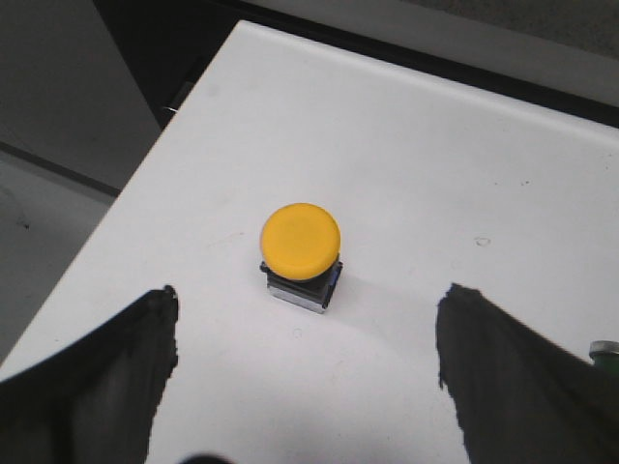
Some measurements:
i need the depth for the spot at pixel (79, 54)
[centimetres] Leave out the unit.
57.8
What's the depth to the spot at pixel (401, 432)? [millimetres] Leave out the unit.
252
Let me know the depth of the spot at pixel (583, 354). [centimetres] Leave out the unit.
26.7
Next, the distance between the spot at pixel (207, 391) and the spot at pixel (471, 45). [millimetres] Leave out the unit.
281
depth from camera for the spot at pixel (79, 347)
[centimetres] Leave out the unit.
8.2
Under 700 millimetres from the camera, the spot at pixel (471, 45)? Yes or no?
Yes
